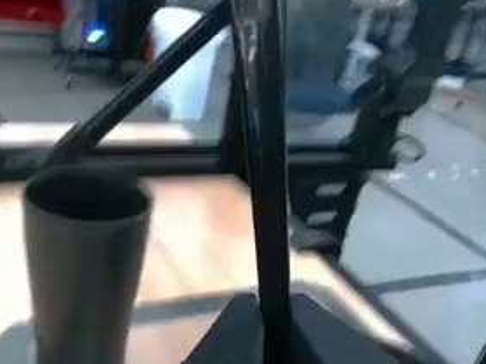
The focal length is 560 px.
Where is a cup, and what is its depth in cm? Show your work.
Position in the image: (85, 281)
Edges: (28, 272), (139, 284)
Size in the image = √((139 − 28)² + (284 − 272)²) = 112 px
True size ≈ 6.5 cm
Depth = focal length × true size / size in the image = 560 × 6.5 / 112 = 32.5 cm
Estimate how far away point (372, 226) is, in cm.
277.3
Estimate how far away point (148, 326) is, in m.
0.443
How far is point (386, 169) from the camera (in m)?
0.856
